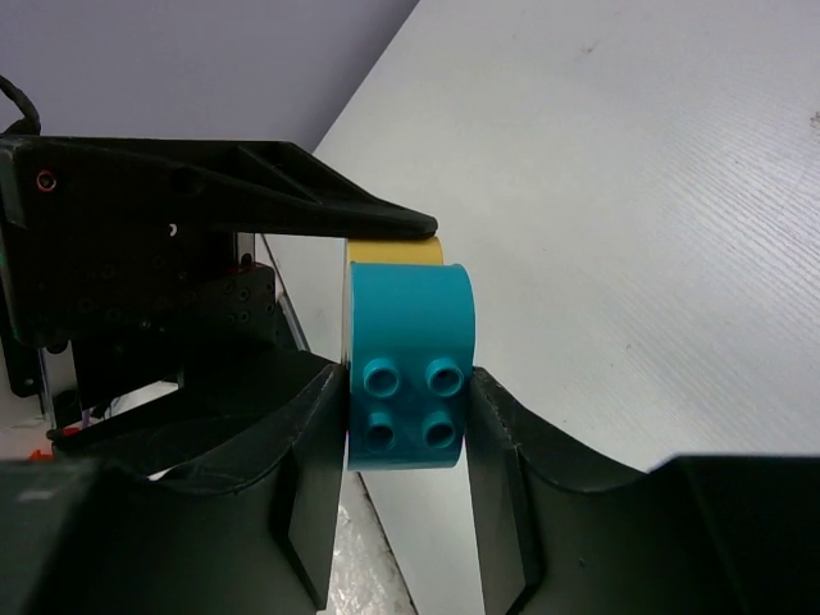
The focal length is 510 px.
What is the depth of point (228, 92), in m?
0.653
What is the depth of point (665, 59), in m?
0.381
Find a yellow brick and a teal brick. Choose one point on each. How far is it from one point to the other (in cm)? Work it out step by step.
Yellow brick: pixel (395, 251), depth ≈ 16.3 cm
Teal brick: pixel (410, 332), depth ≈ 12.9 cm
Offset in the image plane ≈ 2.5 cm
Depth offset = 16.3 - 12.9 = 3.4 cm
Total distance = √(offset in the image plane² + depth offset²) = √(2.5² + 3.4²) = 4.2 cm
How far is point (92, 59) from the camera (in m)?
0.571
